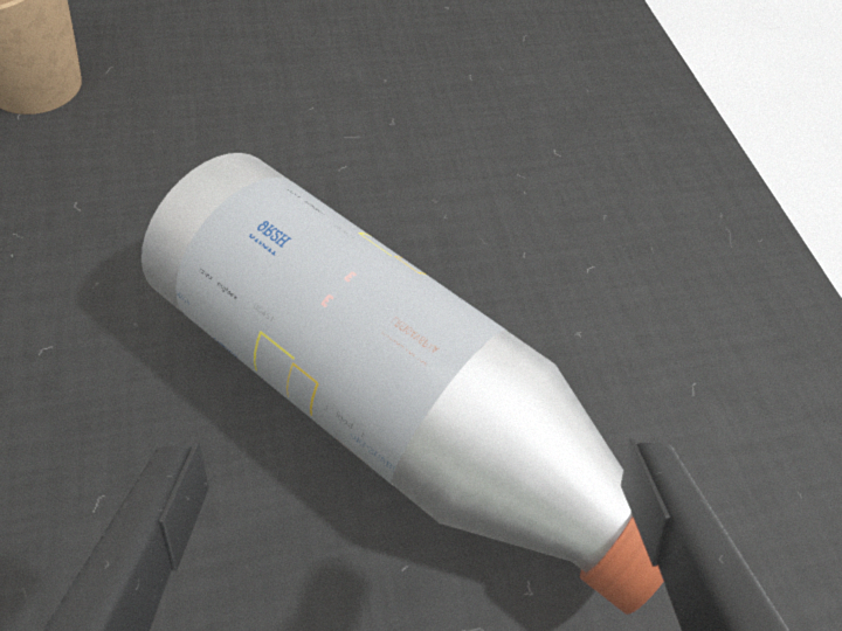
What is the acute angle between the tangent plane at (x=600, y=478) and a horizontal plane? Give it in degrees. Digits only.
24
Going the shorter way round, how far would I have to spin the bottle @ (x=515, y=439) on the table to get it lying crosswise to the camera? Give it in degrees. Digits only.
38
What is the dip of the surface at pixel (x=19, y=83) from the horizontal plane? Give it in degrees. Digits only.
79
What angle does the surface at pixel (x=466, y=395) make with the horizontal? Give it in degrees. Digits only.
14
